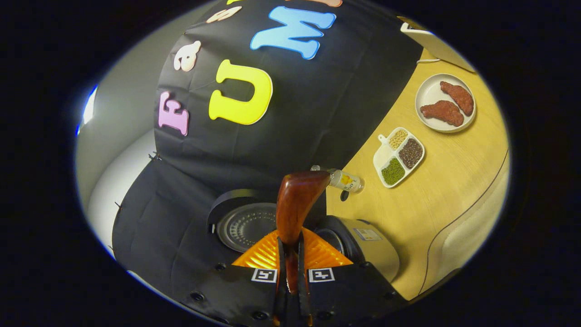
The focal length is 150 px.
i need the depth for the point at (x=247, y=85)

22.2 inches

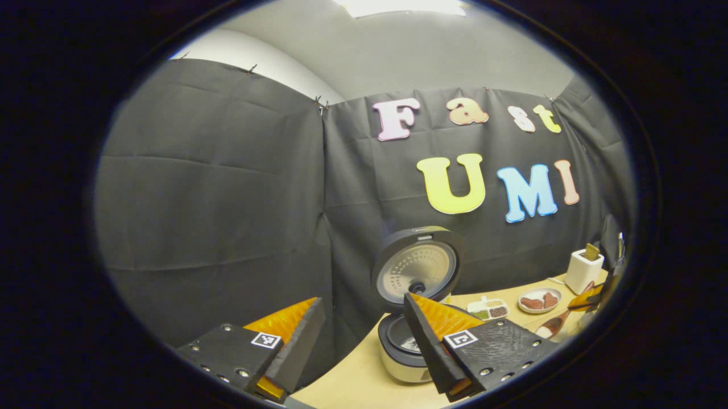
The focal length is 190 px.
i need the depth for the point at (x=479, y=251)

29.9 inches

